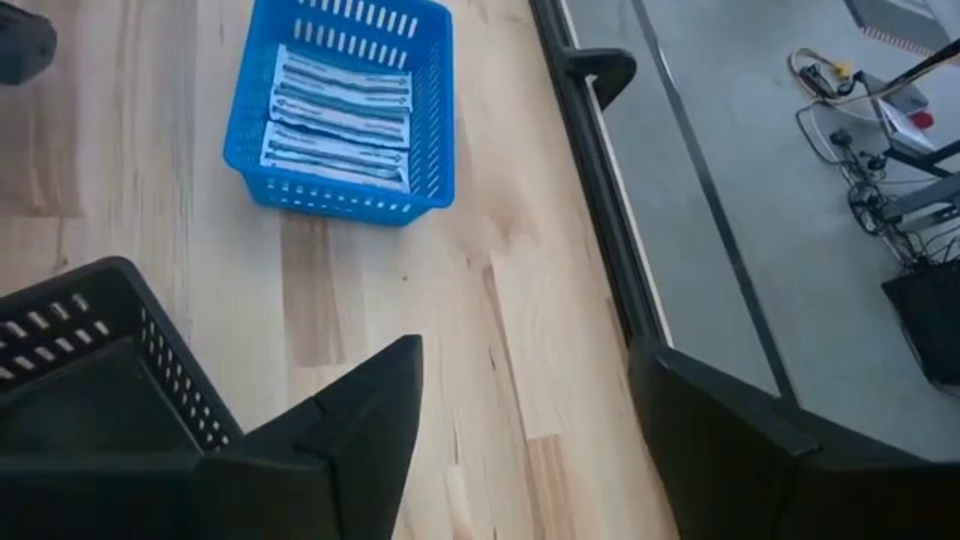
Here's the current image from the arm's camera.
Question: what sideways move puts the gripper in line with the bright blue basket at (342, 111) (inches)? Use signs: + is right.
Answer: -4.0

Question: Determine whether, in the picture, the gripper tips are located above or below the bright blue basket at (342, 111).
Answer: below

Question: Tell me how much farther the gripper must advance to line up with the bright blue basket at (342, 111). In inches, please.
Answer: 9.5

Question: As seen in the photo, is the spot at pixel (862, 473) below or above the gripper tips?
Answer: below

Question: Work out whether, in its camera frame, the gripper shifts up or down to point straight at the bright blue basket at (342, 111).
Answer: up

